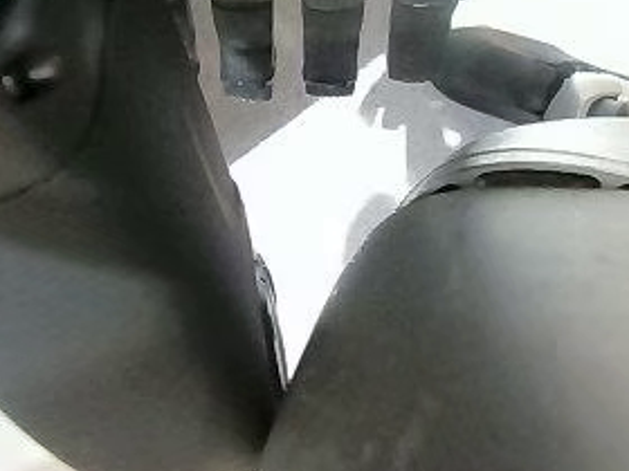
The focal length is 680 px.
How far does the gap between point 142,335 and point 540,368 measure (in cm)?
3.9

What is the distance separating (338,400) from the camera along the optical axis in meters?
0.076

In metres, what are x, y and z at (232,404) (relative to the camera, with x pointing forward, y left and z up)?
(0.080, 0.010, -0.020)

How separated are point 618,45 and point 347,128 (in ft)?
0.803

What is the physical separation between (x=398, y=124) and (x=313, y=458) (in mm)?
536

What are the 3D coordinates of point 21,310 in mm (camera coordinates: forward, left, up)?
(61, 27, -7)

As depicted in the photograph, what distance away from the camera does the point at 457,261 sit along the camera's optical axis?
0.274ft

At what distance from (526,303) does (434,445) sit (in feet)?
0.063

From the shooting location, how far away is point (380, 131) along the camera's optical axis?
0.594m

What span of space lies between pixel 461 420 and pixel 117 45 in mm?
46

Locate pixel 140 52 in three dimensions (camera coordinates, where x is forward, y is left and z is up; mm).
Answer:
(54, 14, 15)

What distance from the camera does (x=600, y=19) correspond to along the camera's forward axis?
1.974 ft

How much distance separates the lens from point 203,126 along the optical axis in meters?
0.066

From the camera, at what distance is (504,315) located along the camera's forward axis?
0.243 feet

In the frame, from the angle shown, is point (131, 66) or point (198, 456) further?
point (198, 456)

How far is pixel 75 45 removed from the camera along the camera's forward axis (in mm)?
48

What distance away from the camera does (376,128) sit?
23.41 inches

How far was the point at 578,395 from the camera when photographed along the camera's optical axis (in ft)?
0.212

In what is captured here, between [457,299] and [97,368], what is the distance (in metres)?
0.040
